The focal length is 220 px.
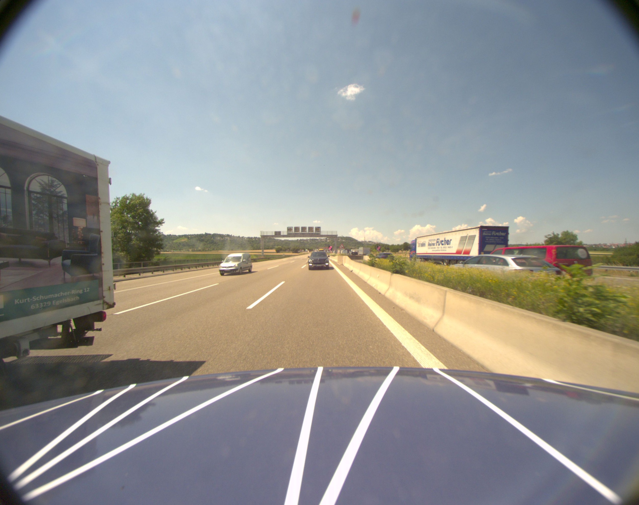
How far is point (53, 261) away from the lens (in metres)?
2.69

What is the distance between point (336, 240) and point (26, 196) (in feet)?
195

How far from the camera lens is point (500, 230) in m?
19.1

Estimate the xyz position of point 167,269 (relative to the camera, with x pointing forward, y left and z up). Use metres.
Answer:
(20.15, 13.79, -1.28)

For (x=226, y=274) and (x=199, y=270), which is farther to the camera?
(x=199, y=270)

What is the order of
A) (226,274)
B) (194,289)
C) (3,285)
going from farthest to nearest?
(226,274) → (194,289) → (3,285)

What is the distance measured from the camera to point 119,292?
11.7 feet

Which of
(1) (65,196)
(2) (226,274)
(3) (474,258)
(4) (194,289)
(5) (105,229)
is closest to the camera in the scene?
(1) (65,196)

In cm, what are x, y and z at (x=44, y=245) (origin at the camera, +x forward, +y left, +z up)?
(261, 321, 11)

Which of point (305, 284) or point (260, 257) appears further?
point (260, 257)

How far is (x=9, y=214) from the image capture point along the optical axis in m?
2.32

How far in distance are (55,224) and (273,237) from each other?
5956 centimetres

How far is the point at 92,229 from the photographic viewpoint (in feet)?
10.4

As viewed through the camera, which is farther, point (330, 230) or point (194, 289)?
point (330, 230)

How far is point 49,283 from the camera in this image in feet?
8.71

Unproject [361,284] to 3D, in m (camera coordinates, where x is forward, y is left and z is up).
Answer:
(11.21, -2.02, -1.47)

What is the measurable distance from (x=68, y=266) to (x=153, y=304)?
615 centimetres

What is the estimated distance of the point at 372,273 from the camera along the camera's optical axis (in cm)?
1081

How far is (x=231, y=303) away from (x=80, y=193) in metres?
5.43

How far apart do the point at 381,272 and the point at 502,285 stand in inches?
217

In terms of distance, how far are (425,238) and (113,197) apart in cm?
3272

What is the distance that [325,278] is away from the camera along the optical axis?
46.2 feet

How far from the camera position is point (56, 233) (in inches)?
107
